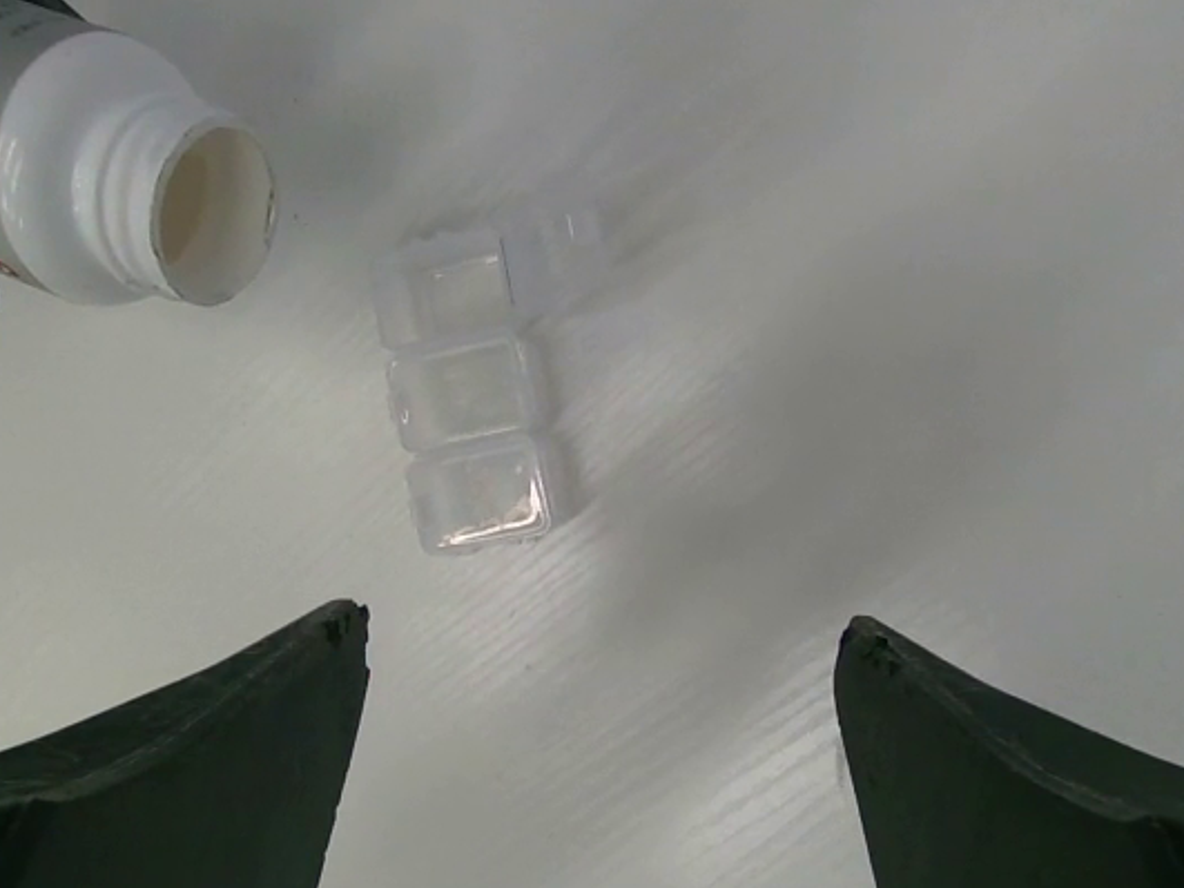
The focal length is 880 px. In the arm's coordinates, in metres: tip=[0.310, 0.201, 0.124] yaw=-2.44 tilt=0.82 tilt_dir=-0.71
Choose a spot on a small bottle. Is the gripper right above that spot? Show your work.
Small bottle: at (61, 159)
Where the gripper would land: (663, 564)
Offset right in the picture ≈ -0.091 m
Offset up in the picture ≈ 0.080 m
Picture right, in the arm's axes = (cos(yaw), sin(yaw)) = (cos(-2.44), sin(-2.44)) = (-0.764, -0.645)
Picture up, in the arm's axes = (-sin(yaw), cos(yaw)) = (0.645, -0.764)
Move = offset right · picture right + offset up · picture up = -0.091 · (-0.764, -0.645) + 0.080 · (0.645, -0.764) = (0.121, -0.002) m
Target = tip + move = (0.310, 0.201) + (0.121, -0.002) = (0.431, 0.199) m
Length of the move = √(0.121² + (-0.002)²) = 0.121 m
Lined up (within 0.02 m)? 0.121 ≥ 0.02, so no
